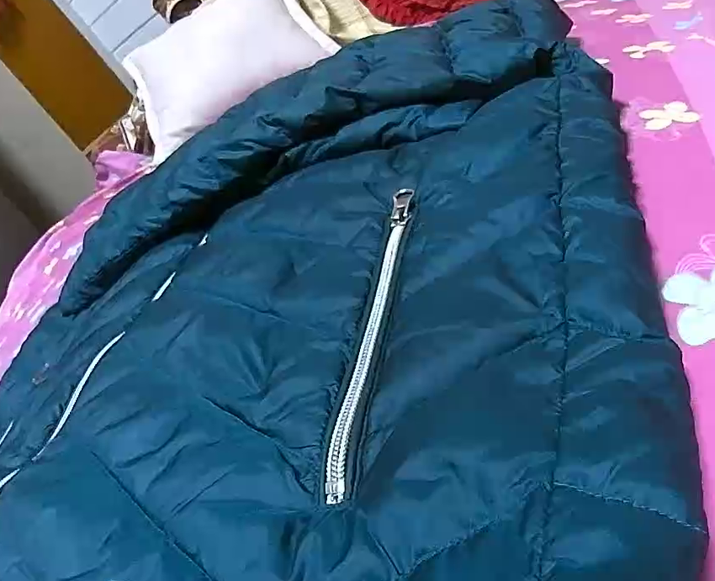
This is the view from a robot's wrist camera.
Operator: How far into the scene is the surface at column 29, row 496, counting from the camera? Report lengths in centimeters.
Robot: 18.8 centimeters
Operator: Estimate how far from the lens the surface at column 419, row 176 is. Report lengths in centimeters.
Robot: 28.3 centimeters
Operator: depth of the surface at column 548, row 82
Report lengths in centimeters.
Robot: 28.1 centimeters
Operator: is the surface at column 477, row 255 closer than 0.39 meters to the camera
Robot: yep
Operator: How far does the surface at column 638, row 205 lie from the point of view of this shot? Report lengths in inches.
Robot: 7.9 inches
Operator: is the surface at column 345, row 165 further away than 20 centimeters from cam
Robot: yep
